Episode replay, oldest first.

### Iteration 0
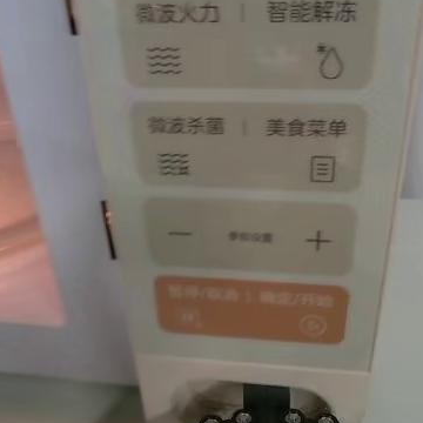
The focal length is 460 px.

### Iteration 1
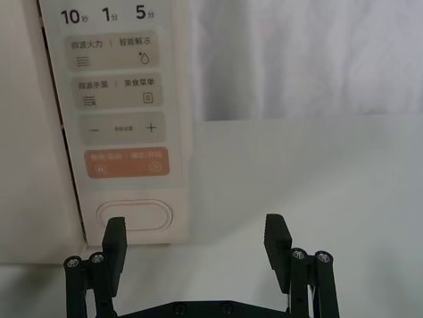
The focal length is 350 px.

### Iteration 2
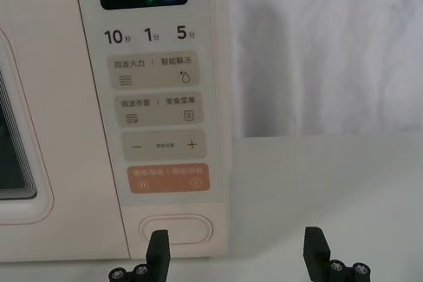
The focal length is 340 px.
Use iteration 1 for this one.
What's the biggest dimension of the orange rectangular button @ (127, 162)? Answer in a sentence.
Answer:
The maximum extent of the orange rectangular button @ (127, 162) is roughly 5.8 centimeters.
